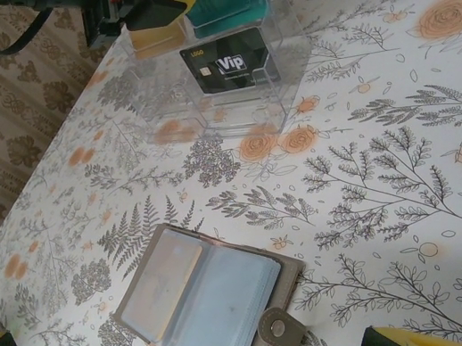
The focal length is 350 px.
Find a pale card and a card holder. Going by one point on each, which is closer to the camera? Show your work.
Pale card: at (161, 285), depth ≈ 30.7 cm
Card holder: at (206, 308), depth ≈ 26.8 cm
Comparison: 26.8 < 30.7
Closer to the camera: card holder
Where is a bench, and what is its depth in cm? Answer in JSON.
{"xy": [398, 178], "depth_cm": 23.3}
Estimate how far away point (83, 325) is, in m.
0.370
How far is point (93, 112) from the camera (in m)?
0.627
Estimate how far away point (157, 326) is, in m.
0.290
